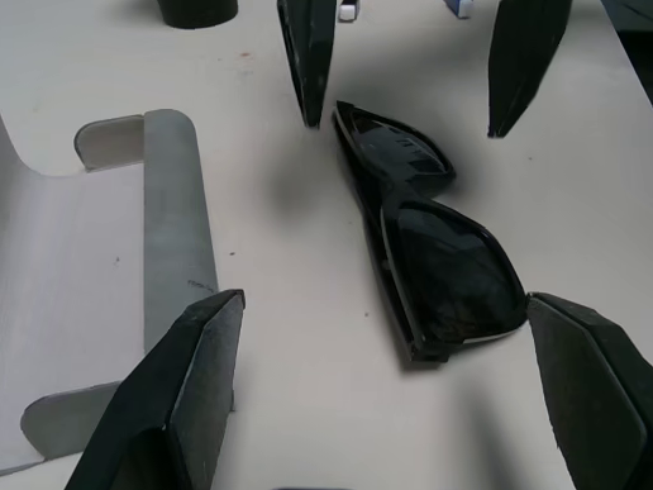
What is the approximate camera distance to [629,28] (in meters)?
1.72

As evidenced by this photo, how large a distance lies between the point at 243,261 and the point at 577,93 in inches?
8.15

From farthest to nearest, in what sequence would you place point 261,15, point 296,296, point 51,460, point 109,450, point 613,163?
point 261,15 > point 613,163 > point 296,296 > point 51,460 > point 109,450

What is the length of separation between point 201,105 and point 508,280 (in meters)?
0.20

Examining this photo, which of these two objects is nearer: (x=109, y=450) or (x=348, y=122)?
(x=109, y=450)

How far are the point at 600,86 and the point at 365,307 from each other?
20.2cm

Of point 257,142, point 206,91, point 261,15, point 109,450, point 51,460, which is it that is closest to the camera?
point 109,450

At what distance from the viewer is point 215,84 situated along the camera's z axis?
0.31 m

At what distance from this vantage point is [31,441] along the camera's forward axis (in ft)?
0.46

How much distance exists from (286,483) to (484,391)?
0.207ft

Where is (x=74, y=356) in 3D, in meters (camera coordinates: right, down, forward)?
(-0.085, 0.038, 0.168)

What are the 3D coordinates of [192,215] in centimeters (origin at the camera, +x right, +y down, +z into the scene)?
(-5.0, -1.1, 18.8)

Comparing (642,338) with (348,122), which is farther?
(348,122)

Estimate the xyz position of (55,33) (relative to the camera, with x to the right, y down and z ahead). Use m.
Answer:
(-0.212, -0.165, 0.390)

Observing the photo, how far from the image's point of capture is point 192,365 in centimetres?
8.9

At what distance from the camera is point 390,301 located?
174 mm

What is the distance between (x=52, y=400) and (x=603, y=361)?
0.457 ft

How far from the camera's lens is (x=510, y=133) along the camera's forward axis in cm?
24.6

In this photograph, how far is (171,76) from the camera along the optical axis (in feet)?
1.05

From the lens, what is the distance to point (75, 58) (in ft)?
1.15

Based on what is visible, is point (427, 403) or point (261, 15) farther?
point (261, 15)

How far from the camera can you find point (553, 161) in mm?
227

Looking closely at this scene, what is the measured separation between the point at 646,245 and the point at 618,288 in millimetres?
28
